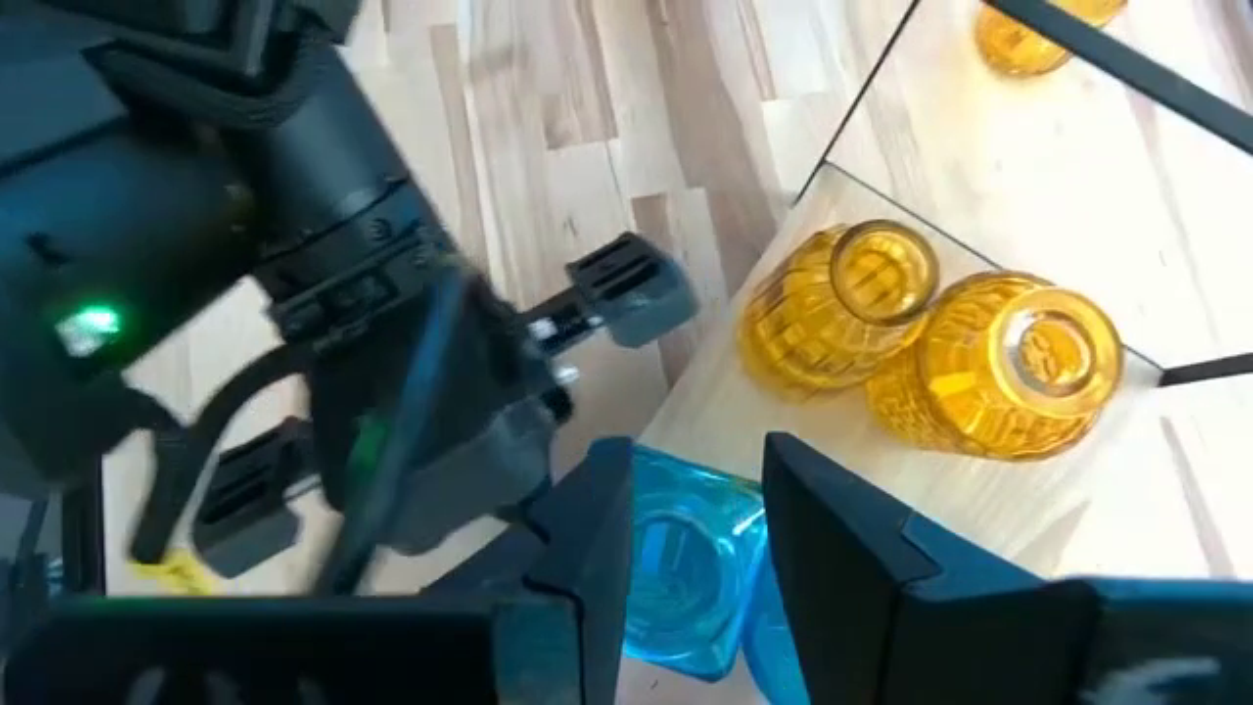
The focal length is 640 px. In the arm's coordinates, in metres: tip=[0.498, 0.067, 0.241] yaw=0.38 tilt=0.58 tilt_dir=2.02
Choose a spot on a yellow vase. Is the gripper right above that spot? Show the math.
Yellow vase: pixel (999, 388)
Where the gripper would land: (685, 477)
Error right in the image ≈ 0.108 m
Error up in the image ≈ 0.030 m
Image right, in the arm's axes = (cos(yaw), sin(yaw)) = (cos(0.38), sin(0.38)) = (0.929, 0.371)
Image up, in the arm's axes = (-sin(yaw), cos(yaw)) = (-0.371, 0.929)
Move = error right * image right + error up * image up = 0.108 * (0.929, 0.371) + 0.030 * (-0.371, 0.929) = (0.089, 0.068) m
Goal = tip + move = (0.498, 0.067) + (0.089, 0.068) = (0.587, 0.135) m
Length of the move = sqrt(0.089^2 + 0.068^2) = 0.112 m
Lined up (within 0.02 m)? 0.112 >= 0.02, so no
